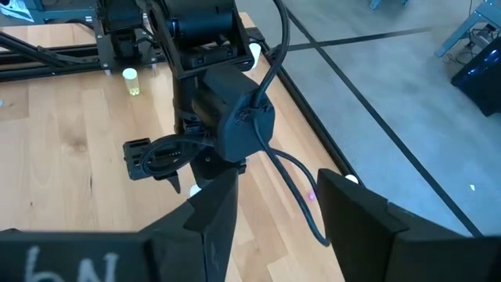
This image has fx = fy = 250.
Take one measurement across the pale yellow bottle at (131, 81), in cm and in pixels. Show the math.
Actual size ≈ 6.6 cm
Edges: (127, 68), (136, 95)
Apparent size = √((136 − 127)² + (95 − 68)²) = 28 px
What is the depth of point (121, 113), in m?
0.55
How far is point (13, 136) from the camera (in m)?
0.47
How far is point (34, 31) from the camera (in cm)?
62.6
